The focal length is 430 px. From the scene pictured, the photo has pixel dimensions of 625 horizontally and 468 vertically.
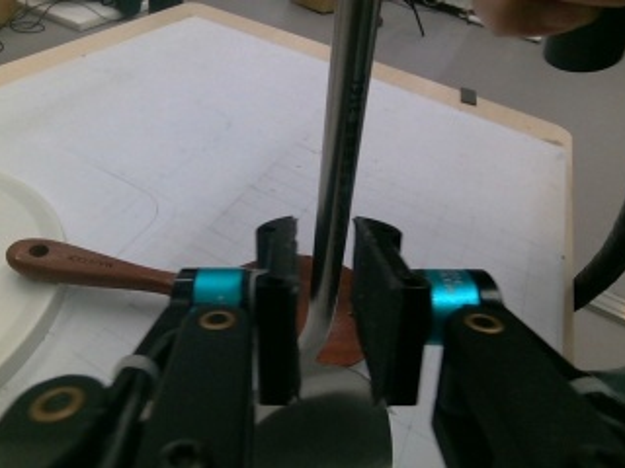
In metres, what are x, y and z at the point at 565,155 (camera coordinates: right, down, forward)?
(0.270, -0.085, 0.472)

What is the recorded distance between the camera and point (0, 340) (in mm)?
199

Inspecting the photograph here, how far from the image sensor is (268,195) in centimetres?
33.1

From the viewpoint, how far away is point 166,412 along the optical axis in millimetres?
51

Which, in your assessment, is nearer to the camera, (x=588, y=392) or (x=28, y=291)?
(x=588, y=392)

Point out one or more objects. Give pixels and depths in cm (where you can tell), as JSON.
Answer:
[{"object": "brown wooden spatula", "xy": [69, 262], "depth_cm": 22.1}, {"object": "thin metal shaft", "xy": [342, 147]}]

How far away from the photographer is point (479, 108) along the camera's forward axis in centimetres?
55.0

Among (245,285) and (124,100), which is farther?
(124,100)

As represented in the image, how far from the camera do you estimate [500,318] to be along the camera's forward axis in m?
0.074

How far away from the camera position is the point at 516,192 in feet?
1.311

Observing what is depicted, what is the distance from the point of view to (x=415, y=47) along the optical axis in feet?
7.388

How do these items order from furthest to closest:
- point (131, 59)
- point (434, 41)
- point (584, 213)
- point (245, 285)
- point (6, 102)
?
point (434, 41) → point (584, 213) → point (131, 59) → point (6, 102) → point (245, 285)

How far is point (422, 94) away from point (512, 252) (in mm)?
279

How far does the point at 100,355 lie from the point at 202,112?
0.260 m

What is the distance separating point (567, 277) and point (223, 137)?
29.9cm

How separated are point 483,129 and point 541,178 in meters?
0.087

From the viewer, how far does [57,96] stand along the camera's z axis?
376 mm

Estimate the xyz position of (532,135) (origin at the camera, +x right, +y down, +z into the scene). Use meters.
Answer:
(0.251, -0.113, 0.502)
